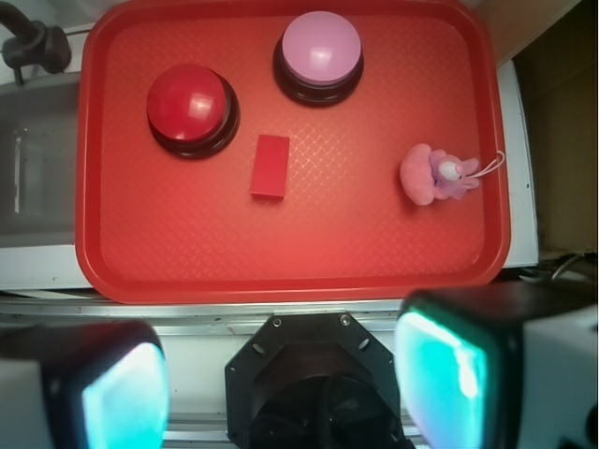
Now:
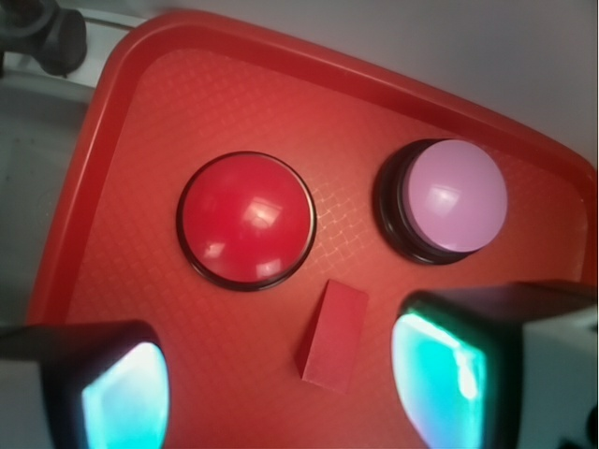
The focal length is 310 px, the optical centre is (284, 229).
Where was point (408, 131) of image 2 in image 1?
[287, 25]
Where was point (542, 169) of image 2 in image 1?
[405, 17]
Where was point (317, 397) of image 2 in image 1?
[277, 216]
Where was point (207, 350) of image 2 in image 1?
[193, 204]
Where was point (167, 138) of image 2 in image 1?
[132, 83]
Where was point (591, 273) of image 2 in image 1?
[480, 78]
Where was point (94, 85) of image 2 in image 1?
[80, 68]
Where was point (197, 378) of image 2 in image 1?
[193, 224]
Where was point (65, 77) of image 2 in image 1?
[62, 72]
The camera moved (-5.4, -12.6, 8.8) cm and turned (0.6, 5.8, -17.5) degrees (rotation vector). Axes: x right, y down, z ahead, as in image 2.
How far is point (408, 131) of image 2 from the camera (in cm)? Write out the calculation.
Same point in image 1: (287, 25)
Lens distortion: too large to triangulate
Estimated depth ~ 21.7 cm
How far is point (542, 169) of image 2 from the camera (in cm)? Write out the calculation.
Same point in image 1: (405, 17)
Lens distortion: too large to triangulate
Estimated depth ~ 23.5 cm
